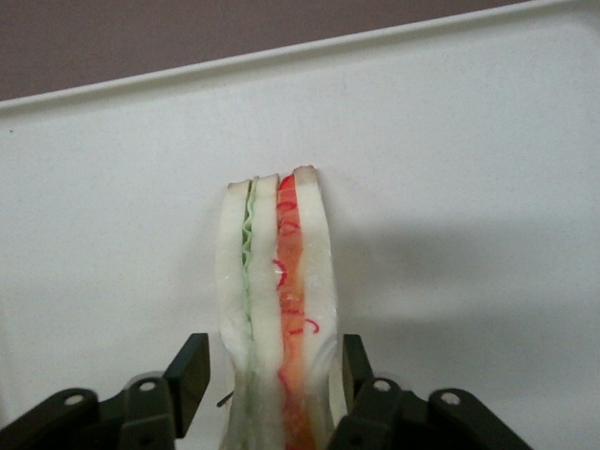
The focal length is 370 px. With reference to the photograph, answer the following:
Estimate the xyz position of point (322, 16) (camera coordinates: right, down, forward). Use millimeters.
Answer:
(12, -106, 189)

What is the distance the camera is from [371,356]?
8.02 inches

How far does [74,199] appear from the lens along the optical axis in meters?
0.202

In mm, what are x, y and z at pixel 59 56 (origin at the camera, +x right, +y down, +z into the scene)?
(-126, -88, 197)

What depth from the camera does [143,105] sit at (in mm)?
196

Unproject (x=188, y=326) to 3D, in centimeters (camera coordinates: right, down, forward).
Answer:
(-6.2, 5.7, 20.6)

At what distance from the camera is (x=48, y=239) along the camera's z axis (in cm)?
20.5

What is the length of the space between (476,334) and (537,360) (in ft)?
0.123

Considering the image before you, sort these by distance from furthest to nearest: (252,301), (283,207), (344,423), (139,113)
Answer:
(139,113)
(283,207)
(252,301)
(344,423)

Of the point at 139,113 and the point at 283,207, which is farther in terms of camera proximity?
the point at 139,113

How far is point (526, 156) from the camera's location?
0.191m

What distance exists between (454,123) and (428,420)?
0.478 ft

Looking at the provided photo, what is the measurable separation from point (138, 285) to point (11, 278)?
72mm

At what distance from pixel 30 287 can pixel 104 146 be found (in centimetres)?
9.1

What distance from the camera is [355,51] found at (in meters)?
0.190

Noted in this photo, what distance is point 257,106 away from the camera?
19.3 centimetres

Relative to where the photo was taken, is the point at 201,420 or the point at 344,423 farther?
the point at 201,420

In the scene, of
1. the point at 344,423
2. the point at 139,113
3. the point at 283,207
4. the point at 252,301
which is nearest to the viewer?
the point at 344,423

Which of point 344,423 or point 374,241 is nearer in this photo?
point 344,423

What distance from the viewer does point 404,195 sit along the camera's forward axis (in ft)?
0.641

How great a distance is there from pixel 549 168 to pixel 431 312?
0.098 meters

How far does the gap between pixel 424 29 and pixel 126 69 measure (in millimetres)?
155

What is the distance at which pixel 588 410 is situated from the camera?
0.202 metres
